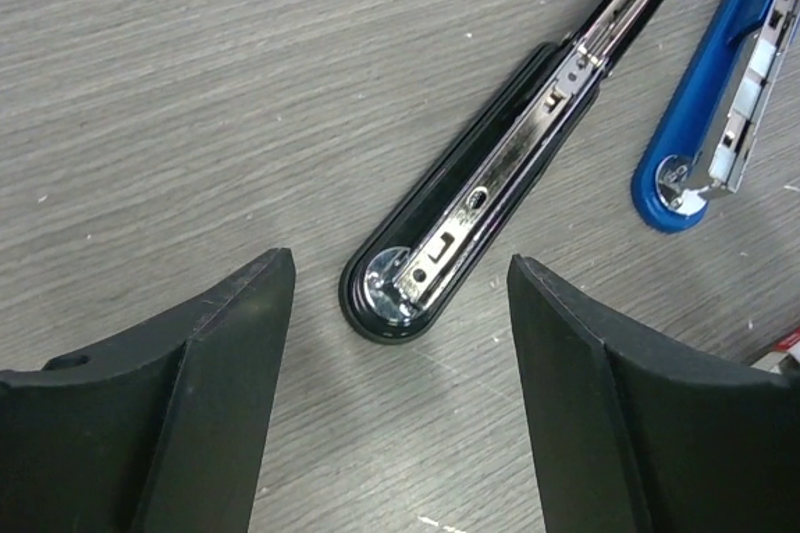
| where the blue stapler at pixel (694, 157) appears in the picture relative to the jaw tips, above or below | above |
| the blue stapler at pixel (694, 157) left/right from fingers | 13 cm to the right |
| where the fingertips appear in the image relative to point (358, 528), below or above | above |
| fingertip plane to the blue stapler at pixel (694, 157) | 9 cm |
